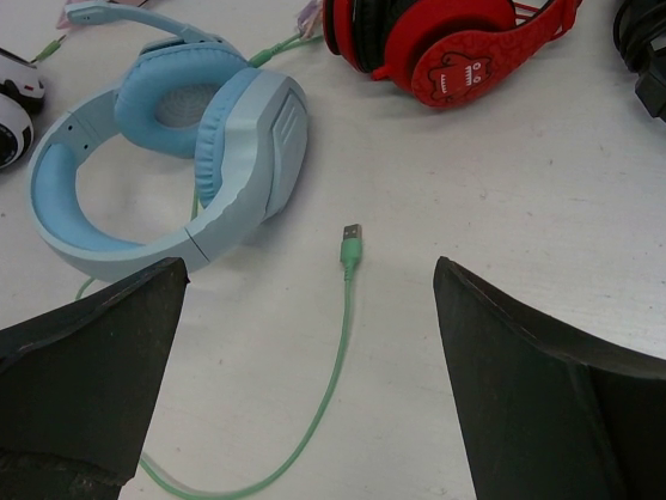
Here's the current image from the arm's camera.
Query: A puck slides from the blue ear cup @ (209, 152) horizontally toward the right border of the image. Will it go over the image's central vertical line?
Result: Yes.
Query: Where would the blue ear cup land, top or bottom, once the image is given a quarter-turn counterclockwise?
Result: Bottom.
